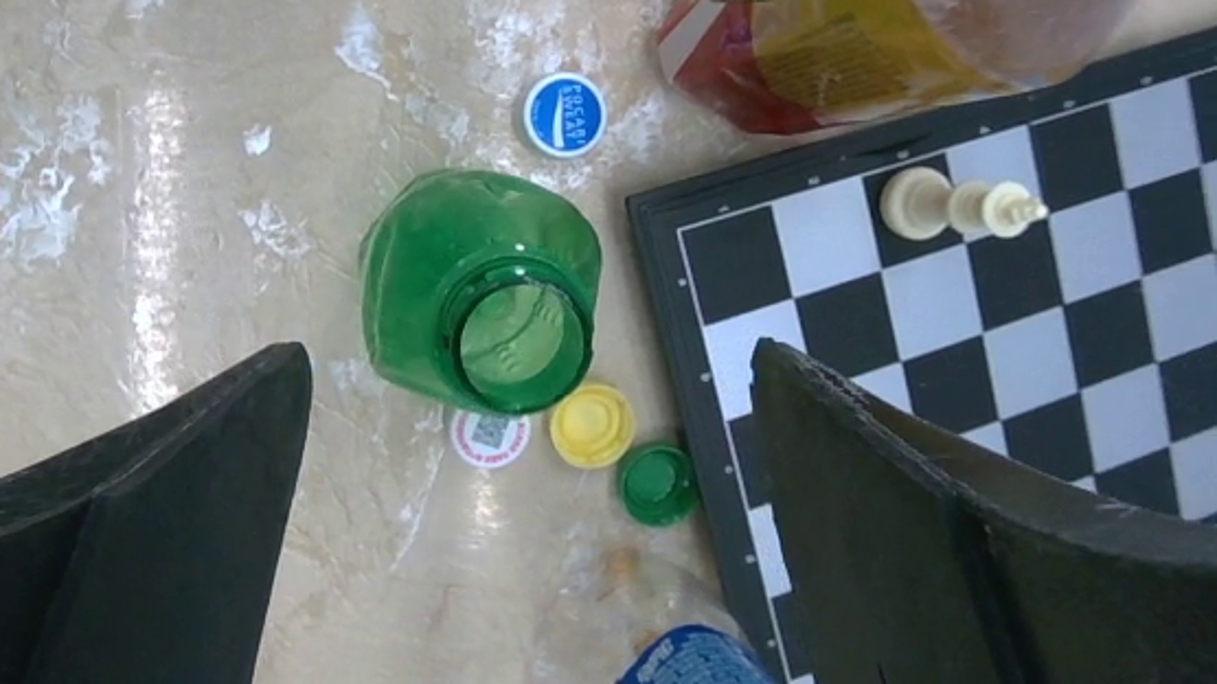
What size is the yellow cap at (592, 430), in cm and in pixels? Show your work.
Physical size ≈ 3.0 cm
Endpoints: (592, 384), (592, 468)
Apparent size = 468 - 384 = 84 px
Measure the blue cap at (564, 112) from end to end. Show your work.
Physical size ≈ 2.8 cm
Endpoints: (564, 73), (564, 156)
Apparent size = 156 - 73 = 83 px
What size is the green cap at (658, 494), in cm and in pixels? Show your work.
Physical size ≈ 3.0 cm
Endpoints: (658, 443), (658, 525)
Apparent size = 525 - 443 = 82 px
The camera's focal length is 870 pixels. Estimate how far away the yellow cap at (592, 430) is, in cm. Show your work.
Depth = focal length * physical size / apparent size = 870 * 3.0 / 84 = 31.1 cm
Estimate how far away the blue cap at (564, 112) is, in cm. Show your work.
Depth = focal length * physical size / apparent size = 870 * 2.8 / 83 = 29.3 cm
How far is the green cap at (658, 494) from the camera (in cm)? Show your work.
Depth = focal length * physical size / apparent size = 870 * 3.0 / 82 = 31.8 cm
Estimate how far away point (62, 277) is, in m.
0.28
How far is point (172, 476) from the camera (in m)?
0.09
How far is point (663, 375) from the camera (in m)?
0.32
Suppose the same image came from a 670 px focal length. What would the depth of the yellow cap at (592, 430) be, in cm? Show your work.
Depth = focal length * physical size / apparent size = 670 * 3.0 / 84 = 23.9 cm
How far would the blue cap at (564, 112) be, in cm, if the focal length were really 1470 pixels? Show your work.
Depth = focal length * physical size / apparent size = 1470 * 2.8 / 83 = 49.6 cm
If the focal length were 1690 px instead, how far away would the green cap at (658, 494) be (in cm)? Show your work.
Depth = focal length * physical size / apparent size = 1690 * 3.0 / 82 = 61.8 cm
